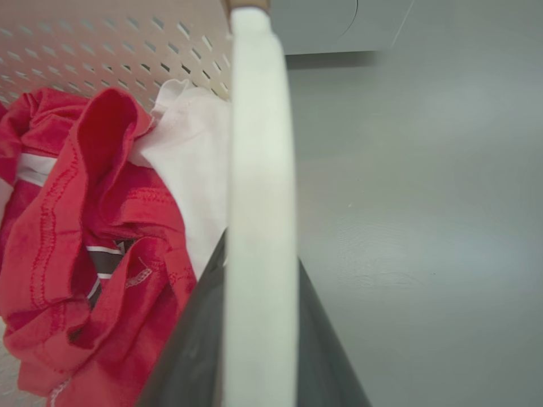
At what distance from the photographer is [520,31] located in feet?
0.908

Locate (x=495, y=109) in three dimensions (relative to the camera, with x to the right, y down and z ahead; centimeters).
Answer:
(19.9, -8.4, 25.5)

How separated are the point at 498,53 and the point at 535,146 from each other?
9.4cm

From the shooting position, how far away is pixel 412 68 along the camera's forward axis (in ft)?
0.820

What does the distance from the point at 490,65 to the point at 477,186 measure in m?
0.118

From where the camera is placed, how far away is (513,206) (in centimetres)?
23.1

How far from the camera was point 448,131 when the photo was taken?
24.7 cm

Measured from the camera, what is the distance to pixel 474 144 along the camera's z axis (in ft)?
0.811

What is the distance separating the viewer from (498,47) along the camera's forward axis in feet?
0.884

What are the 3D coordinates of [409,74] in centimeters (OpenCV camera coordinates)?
(11.8, -11.1, 25.0)

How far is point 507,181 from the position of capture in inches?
9.41

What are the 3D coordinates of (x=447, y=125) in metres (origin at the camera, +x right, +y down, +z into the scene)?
(0.152, -0.067, 0.248)

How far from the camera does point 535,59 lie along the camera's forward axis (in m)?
0.270

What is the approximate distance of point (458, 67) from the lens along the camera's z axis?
0.857ft

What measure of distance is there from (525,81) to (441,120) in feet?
0.321
